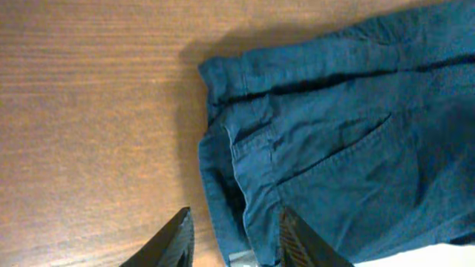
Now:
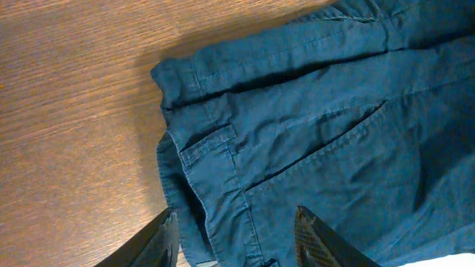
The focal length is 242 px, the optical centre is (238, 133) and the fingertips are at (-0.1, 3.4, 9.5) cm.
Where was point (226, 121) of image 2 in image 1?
[267, 120]
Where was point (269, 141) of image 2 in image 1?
[300, 141]
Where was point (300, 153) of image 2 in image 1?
[325, 154]
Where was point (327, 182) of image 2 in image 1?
[346, 180]
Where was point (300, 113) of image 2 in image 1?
[330, 118]
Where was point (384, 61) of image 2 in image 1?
[394, 79]
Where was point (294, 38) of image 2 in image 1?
[329, 52]
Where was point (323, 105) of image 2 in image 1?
[347, 112]
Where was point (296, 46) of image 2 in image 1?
[330, 58]
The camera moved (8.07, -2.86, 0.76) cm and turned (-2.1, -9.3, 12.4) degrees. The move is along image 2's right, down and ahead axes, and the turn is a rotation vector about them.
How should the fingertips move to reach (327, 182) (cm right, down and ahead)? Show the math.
In image 1: (346, 180)
Lens distortion: small
Without the rotation = (346, 180) rotated by (2.1, 9.3, -12.4) degrees = (404, 144)
Disparity in x = 404 - 327 = 77 px
Pixels from centre = 404 - 238 = 166 px
Depth = (focal length × move right - pixels from centre × move ahead) / disparity = (242 × 8.07 - 166 × 0.76) / 77 = (1952.94 - 126.16) / 77 = 1826.78 / 77 = 23.7 cm
Right of the camera = (x - centre x) × depth / focal length = (327 - 238) × 23.7 / 242 = 8.7 cm
Down from the camera = (y - centre y) × depth / focal length = (182 - 133) × 23.7 / 242 = 4.8 cm
From the fingertips = (right, down, depth) - fingertips = (8.7, 4.8, 23.7) - (-0.1, 3.4, 9.5) = (8.8, 1.4, 14.2) cm
Between the fingers? no
